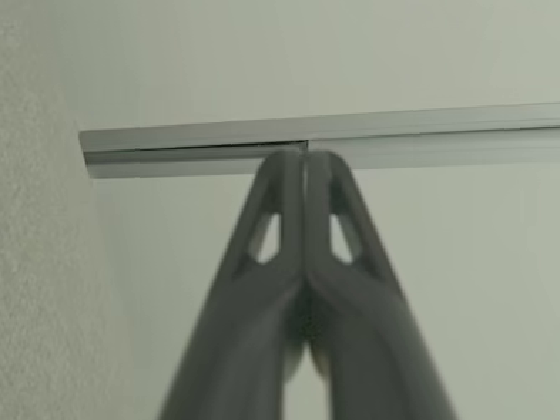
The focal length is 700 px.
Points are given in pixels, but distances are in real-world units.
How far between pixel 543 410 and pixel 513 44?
1.612 feet

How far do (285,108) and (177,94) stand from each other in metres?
0.114

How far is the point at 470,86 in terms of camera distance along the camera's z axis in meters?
0.699

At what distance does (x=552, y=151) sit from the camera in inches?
28.93

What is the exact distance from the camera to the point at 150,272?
0.858 meters

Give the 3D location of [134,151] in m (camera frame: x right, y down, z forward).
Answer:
(-0.158, -0.065, 0.770)

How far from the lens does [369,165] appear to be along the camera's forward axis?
0.757m

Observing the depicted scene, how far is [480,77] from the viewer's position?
69.3 cm

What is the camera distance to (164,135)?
75.7 cm

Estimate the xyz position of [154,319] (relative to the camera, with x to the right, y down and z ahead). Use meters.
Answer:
(-0.153, 0.133, 0.894)

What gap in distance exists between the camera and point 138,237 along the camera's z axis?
2.733ft

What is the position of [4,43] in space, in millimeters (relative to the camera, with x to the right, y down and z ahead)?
(-132, -80, 334)

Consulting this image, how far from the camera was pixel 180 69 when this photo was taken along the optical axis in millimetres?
712

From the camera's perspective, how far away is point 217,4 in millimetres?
673

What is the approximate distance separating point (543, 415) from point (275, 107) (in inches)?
21.12
